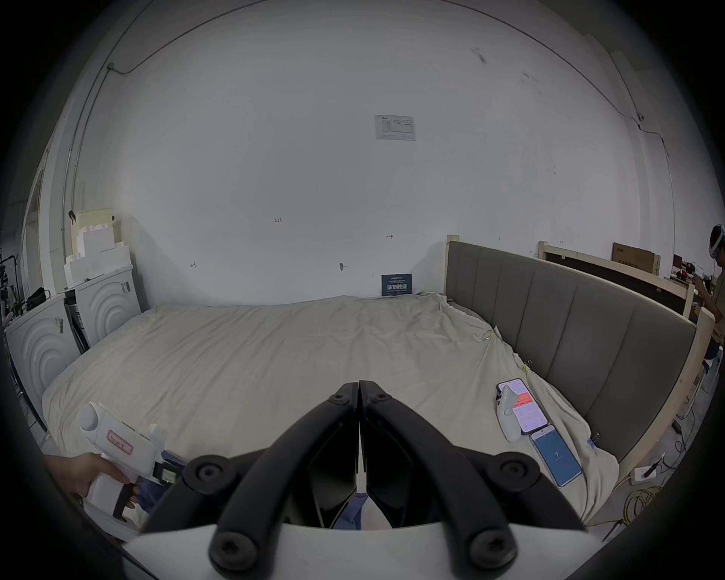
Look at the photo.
Let me know the depth of pixel (517,231). A rough figure will do. 47 inches.
distance camera pixel (350,185)
A rough figure will do. 42 inches.
Is it pixel (465,125) or pixel (250,404) that's closer to the camera? Pixel (250,404).
how far apart pixel (250,404) and pixel (517,231)
A rough figure will do. 66 inches.
distance pixel (465,125) and pixel (401,132)
A rough figure will do. 17 inches.
Which is nearer to the camera, would you say: pixel (401,132) or pixel (480,283)? Pixel (480,283).
What is the distance between pixel (332,240) and pixel (350,185), measured point to point? A rough figure will do. 12 inches.
